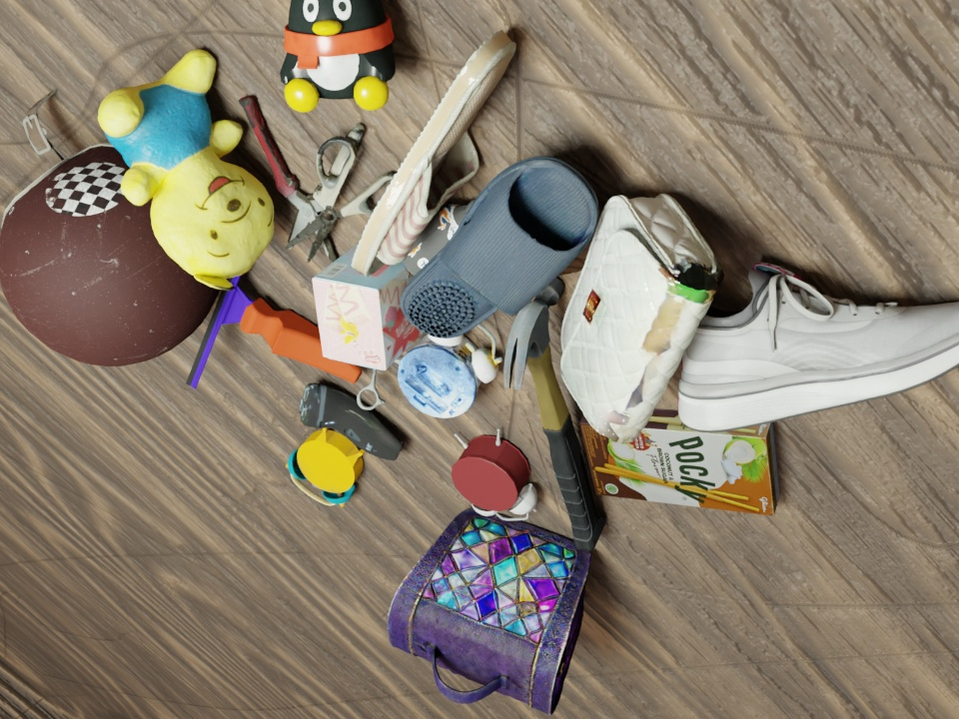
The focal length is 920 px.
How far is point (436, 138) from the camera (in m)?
0.78
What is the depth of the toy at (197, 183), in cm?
91.2
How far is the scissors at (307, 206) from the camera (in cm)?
93.5
